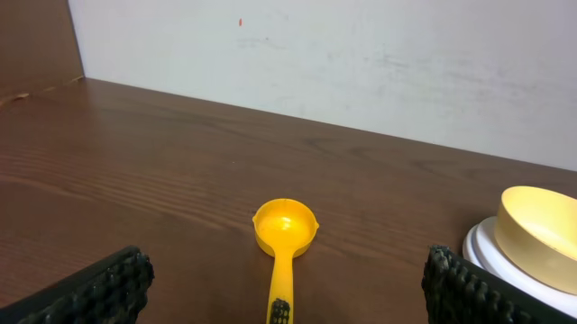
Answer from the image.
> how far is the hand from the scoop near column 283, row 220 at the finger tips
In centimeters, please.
22.8
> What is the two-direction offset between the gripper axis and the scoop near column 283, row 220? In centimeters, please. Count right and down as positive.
[-0.7, 12.6]
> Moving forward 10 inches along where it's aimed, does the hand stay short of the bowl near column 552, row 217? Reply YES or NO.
NO
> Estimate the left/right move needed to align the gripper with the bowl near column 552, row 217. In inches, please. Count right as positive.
11.6
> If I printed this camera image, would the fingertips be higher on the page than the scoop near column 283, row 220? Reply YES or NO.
NO
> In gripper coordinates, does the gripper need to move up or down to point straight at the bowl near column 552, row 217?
down
